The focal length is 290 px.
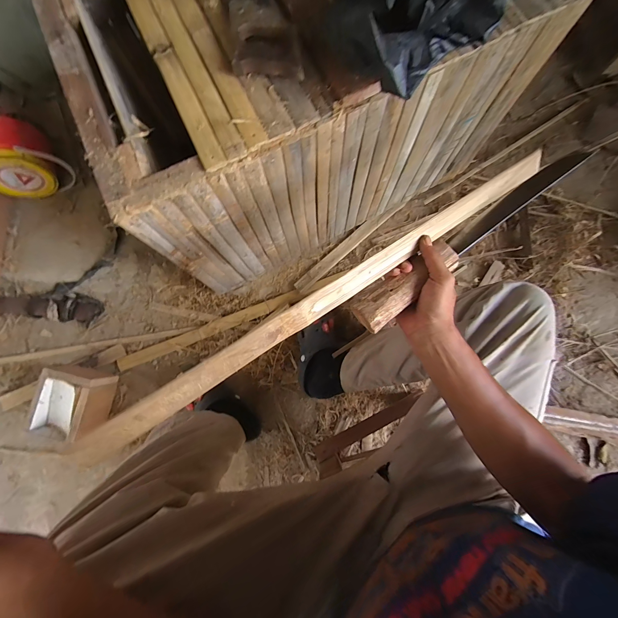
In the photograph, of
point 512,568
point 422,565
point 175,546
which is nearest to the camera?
point 512,568

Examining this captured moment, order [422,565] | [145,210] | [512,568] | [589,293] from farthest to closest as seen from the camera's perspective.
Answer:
1. [589,293]
2. [145,210]
3. [422,565]
4. [512,568]

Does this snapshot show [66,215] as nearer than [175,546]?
No

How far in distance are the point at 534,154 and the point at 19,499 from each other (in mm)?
1314

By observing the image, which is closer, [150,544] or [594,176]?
[150,544]

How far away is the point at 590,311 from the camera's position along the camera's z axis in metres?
0.78

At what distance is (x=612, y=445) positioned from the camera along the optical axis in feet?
2.45

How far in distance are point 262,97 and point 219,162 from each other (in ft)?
0.38

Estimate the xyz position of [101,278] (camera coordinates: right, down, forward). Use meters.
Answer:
(-0.585, -0.085, 0.817)

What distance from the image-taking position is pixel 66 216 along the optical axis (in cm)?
85.2

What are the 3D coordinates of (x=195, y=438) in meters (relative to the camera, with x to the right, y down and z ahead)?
(-0.209, 0.238, 0.530)

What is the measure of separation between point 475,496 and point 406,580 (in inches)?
8.04

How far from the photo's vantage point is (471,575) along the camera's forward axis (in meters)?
0.25

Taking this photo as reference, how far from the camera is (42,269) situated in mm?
826

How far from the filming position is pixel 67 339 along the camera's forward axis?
2.622 feet

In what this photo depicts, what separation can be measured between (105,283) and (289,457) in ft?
2.30

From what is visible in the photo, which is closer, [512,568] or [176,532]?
[512,568]

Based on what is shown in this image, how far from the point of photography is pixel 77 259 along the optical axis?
846 millimetres

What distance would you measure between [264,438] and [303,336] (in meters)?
0.29

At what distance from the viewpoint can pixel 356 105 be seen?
40.9 cm

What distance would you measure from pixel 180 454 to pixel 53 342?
609mm

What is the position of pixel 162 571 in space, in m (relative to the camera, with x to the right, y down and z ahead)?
(-0.149, 0.267, 0.293)

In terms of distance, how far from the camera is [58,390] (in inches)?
27.02
